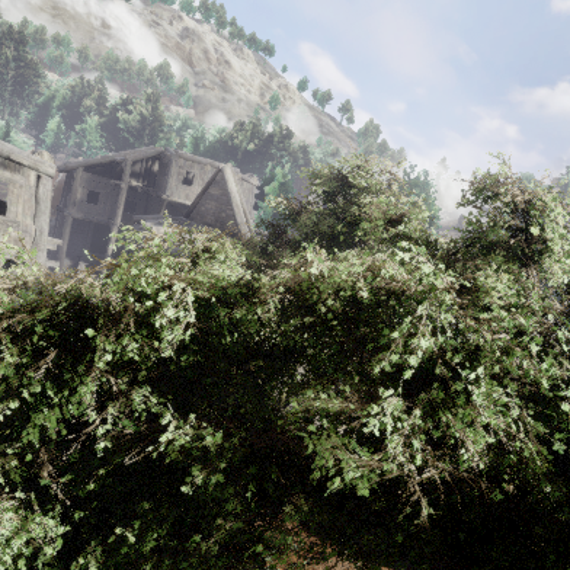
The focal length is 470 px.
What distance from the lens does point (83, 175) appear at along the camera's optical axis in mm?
34781

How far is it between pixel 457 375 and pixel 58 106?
310 ft

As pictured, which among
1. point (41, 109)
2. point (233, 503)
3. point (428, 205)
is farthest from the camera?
point (41, 109)

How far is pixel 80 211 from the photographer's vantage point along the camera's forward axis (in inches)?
1386

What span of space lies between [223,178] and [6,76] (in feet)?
230

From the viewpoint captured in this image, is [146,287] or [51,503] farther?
[51,503]

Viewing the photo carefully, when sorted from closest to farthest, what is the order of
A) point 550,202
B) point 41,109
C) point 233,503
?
point 233,503 → point 550,202 → point 41,109

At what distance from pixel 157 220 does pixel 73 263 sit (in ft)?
48.4

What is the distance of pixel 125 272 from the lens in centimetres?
393

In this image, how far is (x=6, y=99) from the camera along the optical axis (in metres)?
78.5

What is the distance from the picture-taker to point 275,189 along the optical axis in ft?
128

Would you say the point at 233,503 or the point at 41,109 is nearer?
the point at 233,503

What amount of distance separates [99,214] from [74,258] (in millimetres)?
4321

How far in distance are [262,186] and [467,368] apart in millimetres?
37849

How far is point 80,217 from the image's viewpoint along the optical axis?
116 feet

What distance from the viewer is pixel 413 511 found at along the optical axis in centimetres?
484

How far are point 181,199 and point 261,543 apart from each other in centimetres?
3064

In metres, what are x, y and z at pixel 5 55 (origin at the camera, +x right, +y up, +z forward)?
(-38.95, 32.31, 75.63)

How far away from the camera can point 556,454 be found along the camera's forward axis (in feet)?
16.2

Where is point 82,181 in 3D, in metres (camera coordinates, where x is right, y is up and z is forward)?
(-13.49, 6.95, 34.91)

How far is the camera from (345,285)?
15.5 ft

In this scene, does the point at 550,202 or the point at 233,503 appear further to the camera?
the point at 550,202

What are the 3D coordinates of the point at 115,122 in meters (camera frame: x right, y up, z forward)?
(-23.64, 23.13, 73.59)
